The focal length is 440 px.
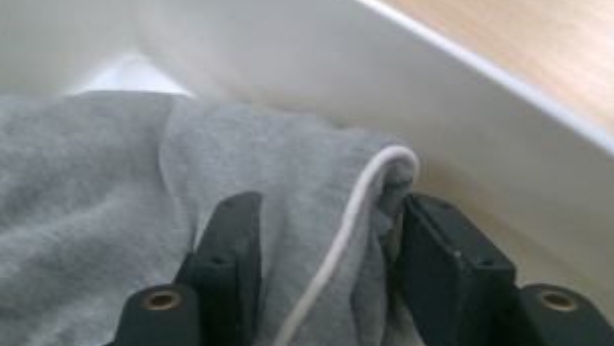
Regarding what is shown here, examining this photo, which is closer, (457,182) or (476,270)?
(476,270)

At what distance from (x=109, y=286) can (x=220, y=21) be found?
0.377 feet

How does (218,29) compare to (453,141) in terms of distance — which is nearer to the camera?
(453,141)

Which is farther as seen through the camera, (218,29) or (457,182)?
(218,29)

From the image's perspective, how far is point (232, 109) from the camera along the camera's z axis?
0.449ft

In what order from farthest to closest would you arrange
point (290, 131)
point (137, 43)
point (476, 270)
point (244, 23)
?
point (137, 43), point (244, 23), point (290, 131), point (476, 270)

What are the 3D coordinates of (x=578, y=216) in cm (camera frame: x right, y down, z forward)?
(6.5, 1.0, 10.6)

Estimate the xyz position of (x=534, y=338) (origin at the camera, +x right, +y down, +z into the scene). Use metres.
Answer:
(0.032, 0.023, 0.061)

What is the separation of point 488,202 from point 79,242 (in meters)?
0.112

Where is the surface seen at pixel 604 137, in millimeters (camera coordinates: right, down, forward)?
(61, -7, 91)

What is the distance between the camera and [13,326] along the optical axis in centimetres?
9.7

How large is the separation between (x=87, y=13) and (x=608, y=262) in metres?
0.240

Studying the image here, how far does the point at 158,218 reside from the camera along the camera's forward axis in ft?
0.415

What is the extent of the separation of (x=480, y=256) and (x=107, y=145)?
0.110 metres

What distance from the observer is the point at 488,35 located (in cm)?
23.8

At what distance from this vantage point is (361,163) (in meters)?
0.093

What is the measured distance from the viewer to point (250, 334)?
8.0 centimetres

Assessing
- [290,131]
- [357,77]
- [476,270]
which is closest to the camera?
[476,270]

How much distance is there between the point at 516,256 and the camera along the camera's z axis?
0.121 metres

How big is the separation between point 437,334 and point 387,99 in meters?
0.077

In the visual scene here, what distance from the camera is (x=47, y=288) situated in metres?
0.102

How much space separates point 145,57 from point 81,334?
0.181 metres

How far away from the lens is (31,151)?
0.381 ft
